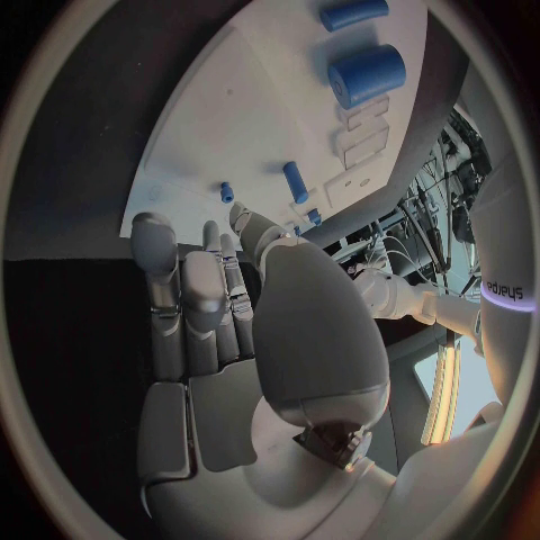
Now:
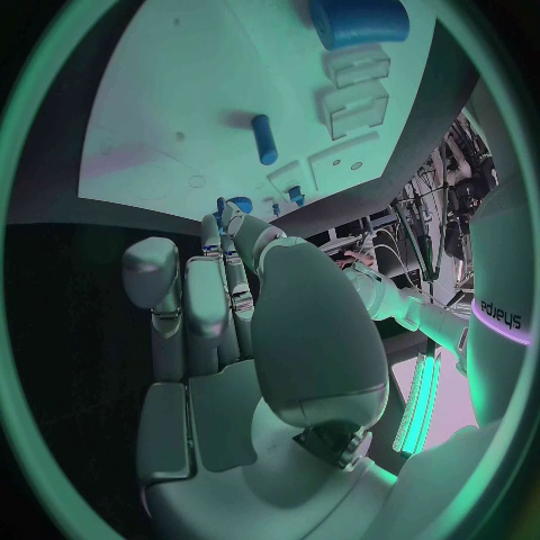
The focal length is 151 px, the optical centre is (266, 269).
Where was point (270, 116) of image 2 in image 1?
[297, 161]
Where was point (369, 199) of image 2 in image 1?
[377, 205]
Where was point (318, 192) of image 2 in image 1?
[333, 210]
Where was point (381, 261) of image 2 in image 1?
[394, 262]
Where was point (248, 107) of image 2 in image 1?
[280, 156]
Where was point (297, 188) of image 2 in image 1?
[315, 210]
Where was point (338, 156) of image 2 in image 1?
[349, 179]
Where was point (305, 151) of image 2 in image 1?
[322, 179]
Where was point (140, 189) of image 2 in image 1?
[180, 227]
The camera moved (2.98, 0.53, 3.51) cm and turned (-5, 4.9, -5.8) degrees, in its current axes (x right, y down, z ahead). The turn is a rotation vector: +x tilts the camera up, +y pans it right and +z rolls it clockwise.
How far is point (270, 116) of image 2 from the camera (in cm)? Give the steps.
Match in image 1: (297, 161)
Lens distortion: too large to triangulate
Depth by eye ≈ 12.2 cm
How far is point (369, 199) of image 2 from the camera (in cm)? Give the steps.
Match in image 1: (377, 205)
Lens distortion: too large to triangulate
Depth by eye ≈ 41.6 cm
